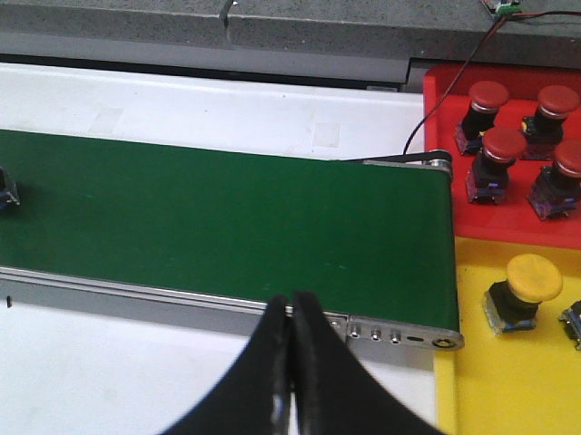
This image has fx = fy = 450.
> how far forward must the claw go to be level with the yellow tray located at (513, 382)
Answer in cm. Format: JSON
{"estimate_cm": 18.5}
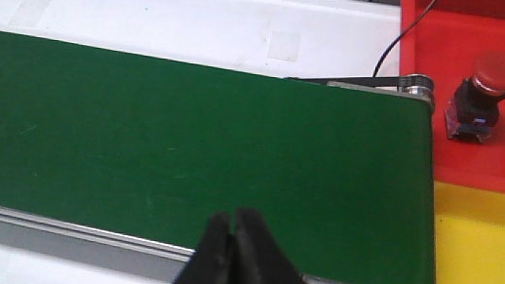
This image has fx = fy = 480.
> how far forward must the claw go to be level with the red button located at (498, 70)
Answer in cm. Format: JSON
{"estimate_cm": 25.8}
